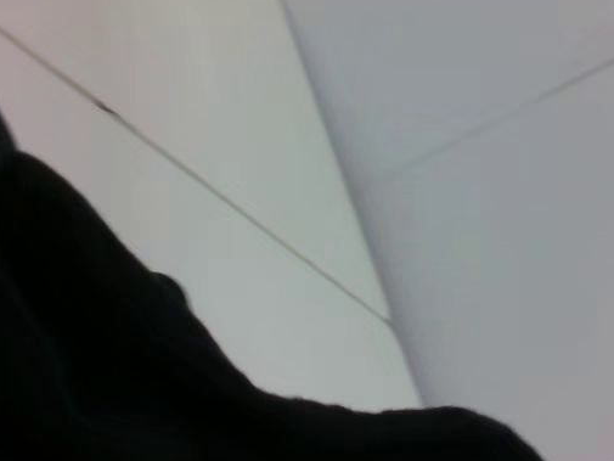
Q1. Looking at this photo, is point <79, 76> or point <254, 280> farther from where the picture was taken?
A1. Point <254, 280>.

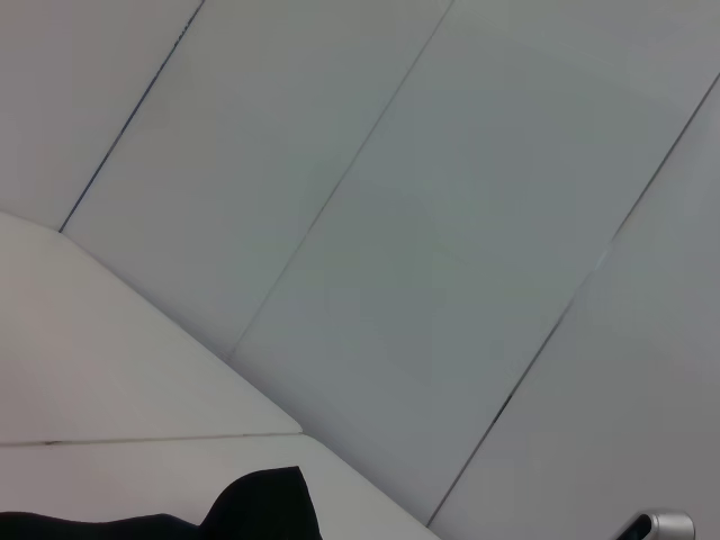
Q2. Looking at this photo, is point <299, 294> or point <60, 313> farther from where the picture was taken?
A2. Point <299, 294>.

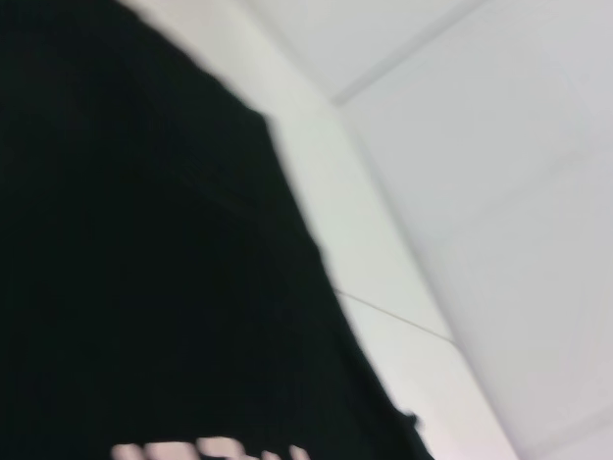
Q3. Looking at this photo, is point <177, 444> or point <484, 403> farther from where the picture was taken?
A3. Point <484, 403>.

